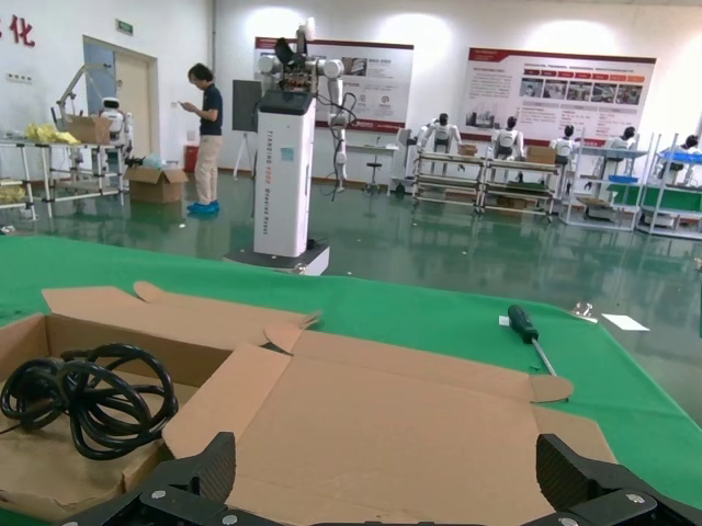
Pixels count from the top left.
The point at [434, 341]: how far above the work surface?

Approximately 0.0 cm

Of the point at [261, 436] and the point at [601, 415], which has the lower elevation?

The point at [601, 415]

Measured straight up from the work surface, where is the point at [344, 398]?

Approximately 4.8 cm

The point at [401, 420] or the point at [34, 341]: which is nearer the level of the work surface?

The point at [34, 341]

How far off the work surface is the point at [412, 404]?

Approximately 4.8 cm

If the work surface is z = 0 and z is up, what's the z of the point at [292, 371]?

Approximately 5.1 cm

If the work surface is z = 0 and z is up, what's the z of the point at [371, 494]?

Approximately 4.3 cm

